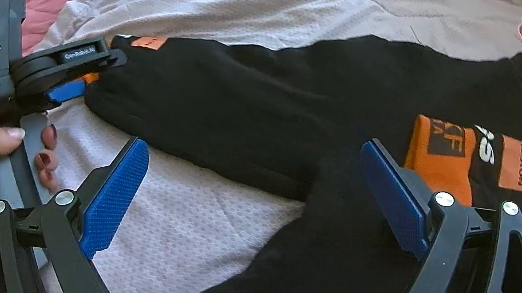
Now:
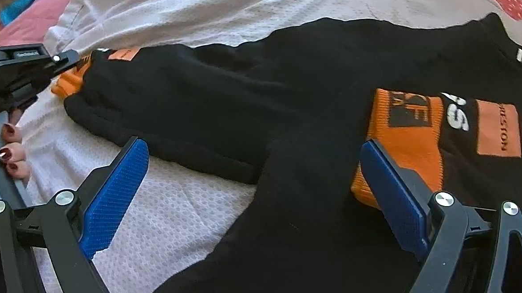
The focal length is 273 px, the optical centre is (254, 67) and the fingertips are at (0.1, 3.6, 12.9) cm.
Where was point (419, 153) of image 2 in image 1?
[452, 181]
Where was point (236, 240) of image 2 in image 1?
[280, 257]
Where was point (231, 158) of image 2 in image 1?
[273, 171]
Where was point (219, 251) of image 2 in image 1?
[261, 266]
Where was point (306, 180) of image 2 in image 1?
[351, 200]
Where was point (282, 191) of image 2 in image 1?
[327, 209]
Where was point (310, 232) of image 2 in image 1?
[350, 251]
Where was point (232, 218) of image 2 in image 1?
[269, 232]
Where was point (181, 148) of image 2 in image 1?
[216, 155]
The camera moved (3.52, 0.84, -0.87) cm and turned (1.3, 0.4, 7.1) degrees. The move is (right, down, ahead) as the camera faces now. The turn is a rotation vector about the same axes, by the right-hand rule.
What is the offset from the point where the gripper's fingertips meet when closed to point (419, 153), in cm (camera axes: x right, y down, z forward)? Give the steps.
Match in image 1: (452, 181)
Lens distortion: too large to triangulate
Estimated depth ≈ 13.9 cm
Right of the camera ≈ 10.2 cm
Down from the camera ≈ 5.3 cm
From the fingertips = (right, down, depth) − fingertips = (10.2, 5.3, 13.9) − (0.1, 3.6, 12.9) = (10.1, 1.7, 1.0) cm
Between the fingers? no
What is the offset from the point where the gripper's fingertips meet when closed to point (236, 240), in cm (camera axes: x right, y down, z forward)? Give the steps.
Match in image 1: (280, 257)
Lens distortion: too large to triangulate
Estimated depth ≈ 12.7 cm
Right of the camera ≈ -1.0 cm
Down from the camera ≈ 9.5 cm
From the fingertips = (right, down, depth) − fingertips = (-1.0, 9.5, 12.7) − (0.1, 3.6, 12.9) = (-1.1, 5.9, -0.2) cm
Between the fingers? no
